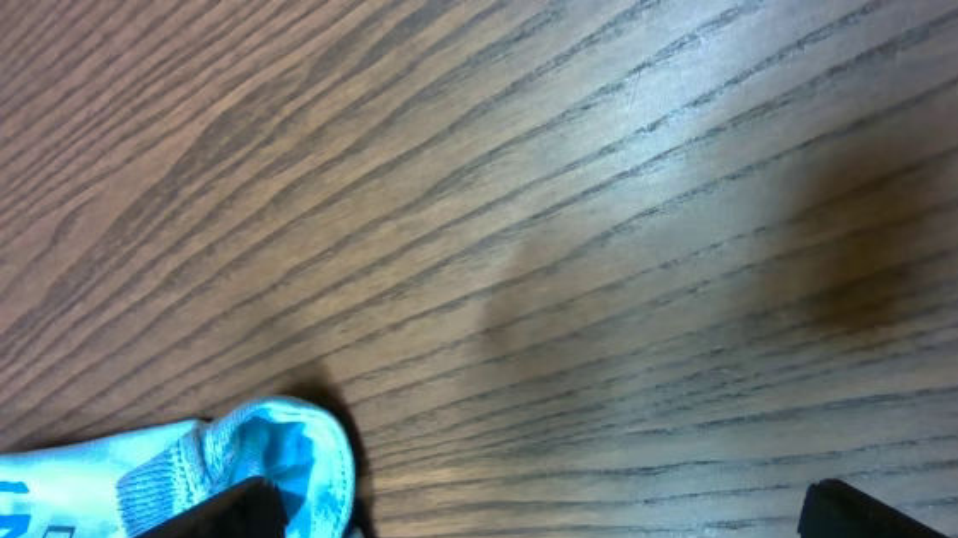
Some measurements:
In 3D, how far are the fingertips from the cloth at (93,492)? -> 8.2 inches.
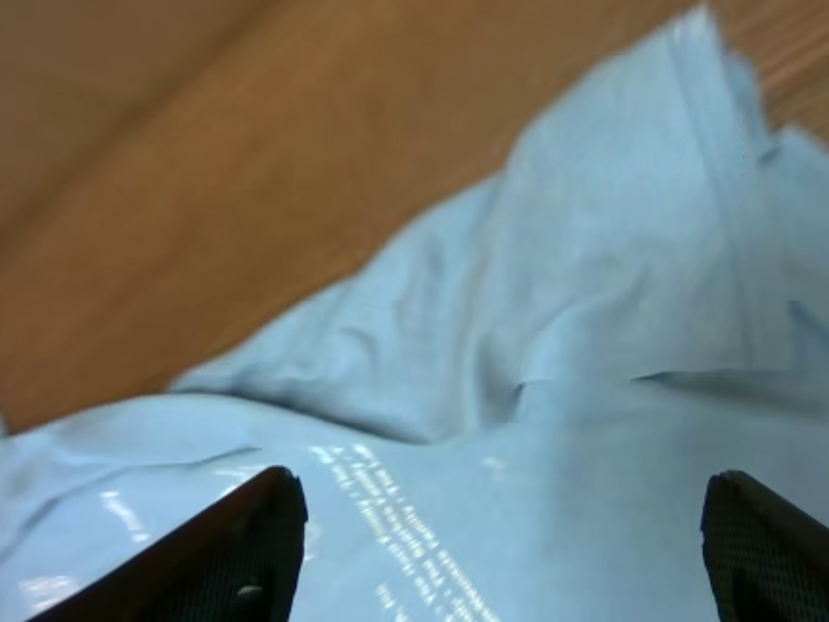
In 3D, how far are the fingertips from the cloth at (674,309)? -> 6.4 inches.
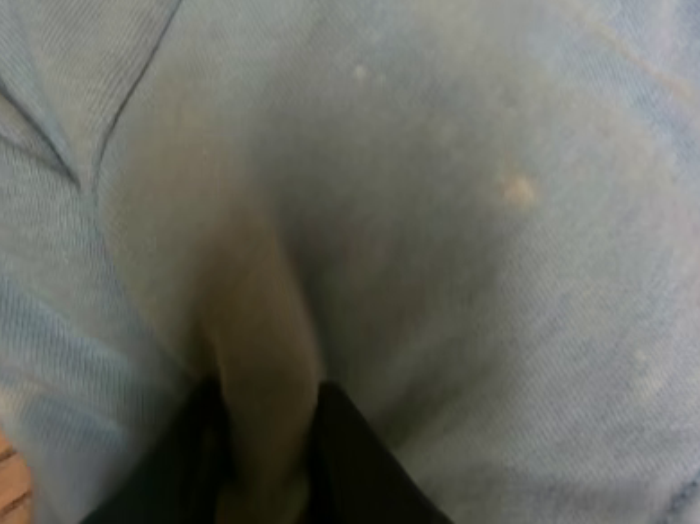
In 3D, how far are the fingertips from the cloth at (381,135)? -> 2.1 inches.
